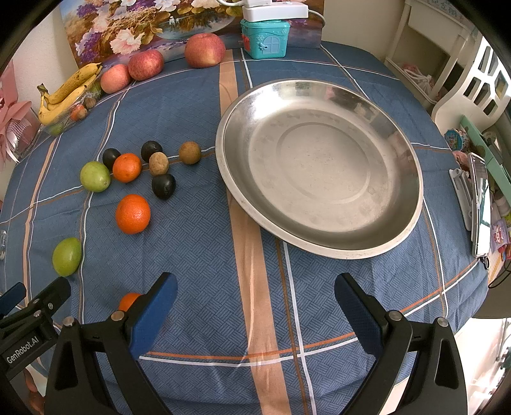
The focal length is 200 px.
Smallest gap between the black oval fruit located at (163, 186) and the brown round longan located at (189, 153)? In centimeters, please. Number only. 2
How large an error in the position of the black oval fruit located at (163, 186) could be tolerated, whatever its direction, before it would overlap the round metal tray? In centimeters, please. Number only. 5
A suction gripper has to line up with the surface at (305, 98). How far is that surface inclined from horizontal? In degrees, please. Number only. 51
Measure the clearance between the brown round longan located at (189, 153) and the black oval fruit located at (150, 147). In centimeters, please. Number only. 3
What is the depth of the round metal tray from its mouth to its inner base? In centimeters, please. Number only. 3
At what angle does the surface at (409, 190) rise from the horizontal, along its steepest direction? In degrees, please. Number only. 61
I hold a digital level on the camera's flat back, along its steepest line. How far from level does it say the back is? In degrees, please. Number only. 22
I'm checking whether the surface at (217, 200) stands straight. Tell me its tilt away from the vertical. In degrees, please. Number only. 90
